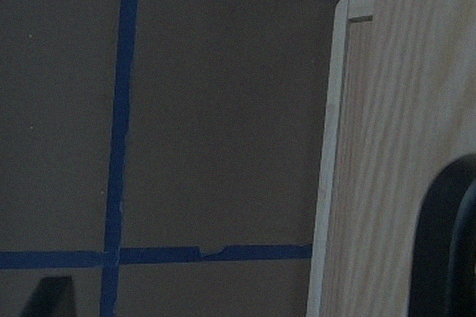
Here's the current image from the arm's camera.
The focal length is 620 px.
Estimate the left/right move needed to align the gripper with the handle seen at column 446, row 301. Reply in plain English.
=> Compared with the fingertips, the handle seen at column 446, row 301 sits off to the side by 0.039 meters right.
